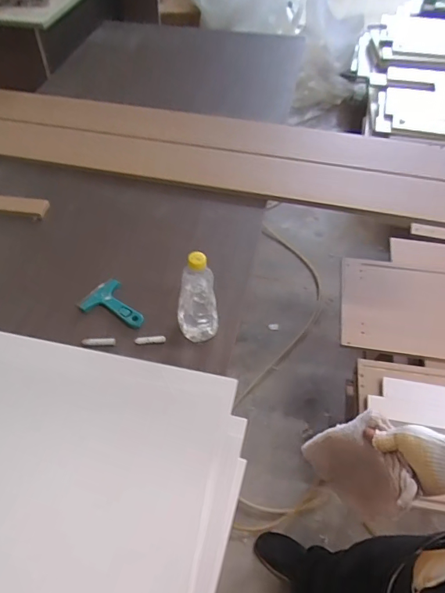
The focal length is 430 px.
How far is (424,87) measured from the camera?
2.174m

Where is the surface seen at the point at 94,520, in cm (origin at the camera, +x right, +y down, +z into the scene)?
(-16.9, 29.7, 54.2)

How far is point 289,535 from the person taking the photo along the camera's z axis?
3.738 ft

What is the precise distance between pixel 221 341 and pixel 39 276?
2.559 ft

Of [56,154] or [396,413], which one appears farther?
[56,154]

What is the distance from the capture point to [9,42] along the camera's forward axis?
4.911 ft

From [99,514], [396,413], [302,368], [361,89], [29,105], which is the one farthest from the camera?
[361,89]

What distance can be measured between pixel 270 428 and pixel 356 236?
3.018 feet

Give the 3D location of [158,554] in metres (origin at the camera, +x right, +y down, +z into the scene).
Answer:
(-0.084, 0.341, 0.538)

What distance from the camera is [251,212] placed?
3.675 feet

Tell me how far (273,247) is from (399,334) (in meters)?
0.784

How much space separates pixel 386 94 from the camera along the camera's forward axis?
208.6cm

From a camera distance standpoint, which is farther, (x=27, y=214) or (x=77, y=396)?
(x=27, y=214)

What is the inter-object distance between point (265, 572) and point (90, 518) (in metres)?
0.742

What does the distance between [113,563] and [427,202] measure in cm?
127.9

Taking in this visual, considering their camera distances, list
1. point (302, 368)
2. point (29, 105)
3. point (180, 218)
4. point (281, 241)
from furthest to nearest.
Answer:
point (281, 241)
point (302, 368)
point (29, 105)
point (180, 218)

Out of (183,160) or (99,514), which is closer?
(99,514)

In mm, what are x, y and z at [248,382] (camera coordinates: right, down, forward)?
(89, 297, 1467)

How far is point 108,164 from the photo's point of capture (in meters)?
1.231

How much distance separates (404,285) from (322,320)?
16.30 inches

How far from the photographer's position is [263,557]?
109.9 centimetres

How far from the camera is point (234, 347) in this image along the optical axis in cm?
156.5

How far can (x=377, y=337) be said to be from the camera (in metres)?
1.174
